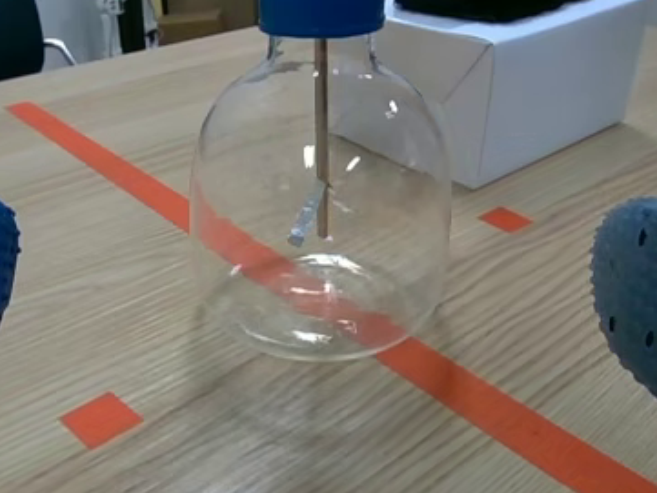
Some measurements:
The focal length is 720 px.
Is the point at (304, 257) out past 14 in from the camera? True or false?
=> false
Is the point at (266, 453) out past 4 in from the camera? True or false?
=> true
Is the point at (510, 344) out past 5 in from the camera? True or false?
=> true
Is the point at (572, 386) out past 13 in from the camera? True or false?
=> false
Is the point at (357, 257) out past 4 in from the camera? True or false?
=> true
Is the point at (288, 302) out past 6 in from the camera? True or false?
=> true
